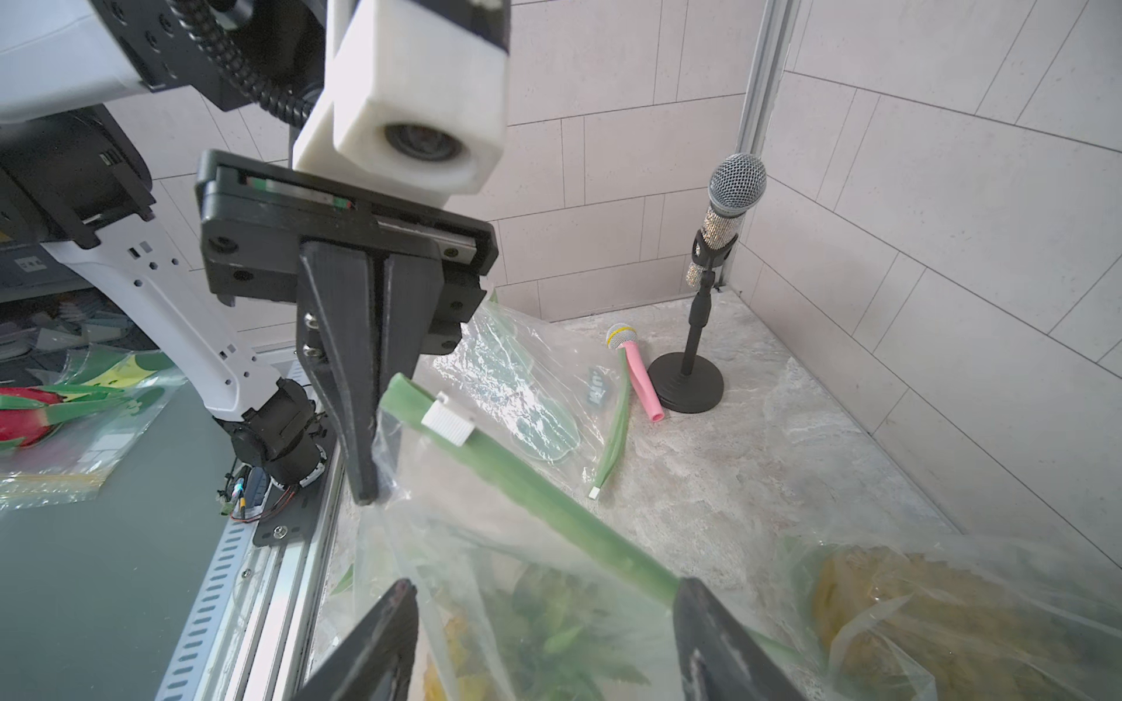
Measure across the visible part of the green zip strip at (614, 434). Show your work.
Actual span ≈ 17.6 cm
Edges: (606, 479), (627, 365)
Apparent span = sqrt((627 - 606)^2 + (479 - 365)^2) = 116 px
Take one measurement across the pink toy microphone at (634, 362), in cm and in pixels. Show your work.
Actual span ≈ 15.8 cm
Edges: (613, 325), (664, 411)
Apparent span = sqrt((664 - 613)^2 + (411 - 325)^2) = 100 px
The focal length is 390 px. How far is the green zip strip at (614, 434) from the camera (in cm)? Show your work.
Depth = focal length * actual span / apparent span = 390 * 17.6 / 116 = 59.2 cm
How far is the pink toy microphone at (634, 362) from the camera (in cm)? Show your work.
Depth = focal length * actual span / apparent span = 390 * 15.8 / 100 = 61.6 cm
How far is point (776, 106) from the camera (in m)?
0.596
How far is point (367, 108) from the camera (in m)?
0.078
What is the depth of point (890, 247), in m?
0.464
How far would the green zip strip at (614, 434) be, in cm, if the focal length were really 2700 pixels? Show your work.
Depth = focal length * actual span / apparent span = 2700 * 17.6 / 116 = 409.7 cm
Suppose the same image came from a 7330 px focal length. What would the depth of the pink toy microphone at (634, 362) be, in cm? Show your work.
Depth = focal length * actual span / apparent span = 7330 * 15.8 / 100 = 1158.1 cm
